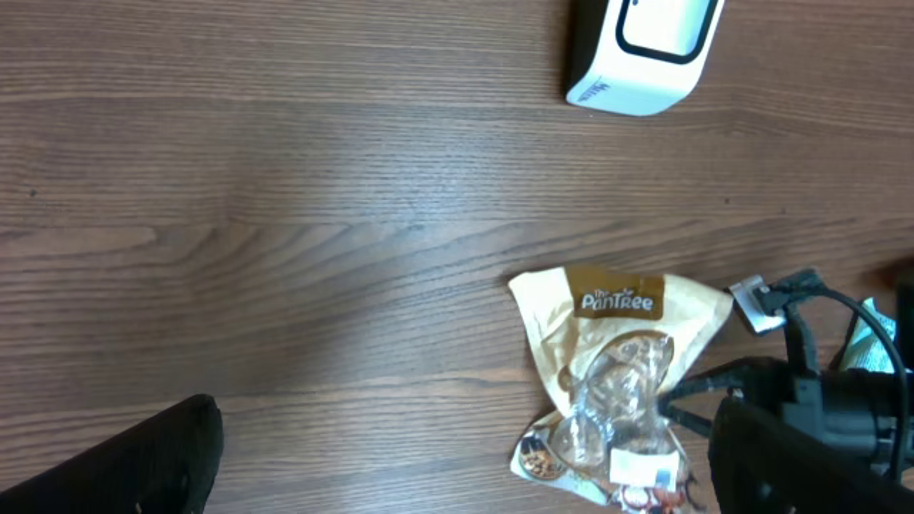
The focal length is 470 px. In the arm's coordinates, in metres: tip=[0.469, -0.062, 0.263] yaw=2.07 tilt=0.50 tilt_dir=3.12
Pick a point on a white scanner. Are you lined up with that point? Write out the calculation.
White scanner: pixel (643, 37)
Going straight down, the gripper lands at: (366, 291)
Gap right in the image ≈ 0.186 m
Gap up in the image ≈ 0.184 m
Image right, in the arm's axes = (cos(yaw), sin(yaw)) = (cos(2.07), sin(2.07)) = (-0.479, 0.878)
Image up, in the arm's axes = (-sin(yaw), cos(yaw)) = (-0.878, -0.479)
Move = gap right · image right + gap up · image up = 0.186 · (-0.479, 0.878) + 0.184 · (-0.878, -0.479) = (-0.251, 0.075) m
New position = tip + move = (0.469, -0.062) + (-0.251, 0.075) = (0.218, 0.013) m
Distance to move = √((-0.251)² + 0.075²) = 0.262 m
Lined up (within 0.02 m)? 0.262 ≥ 0.02, so no
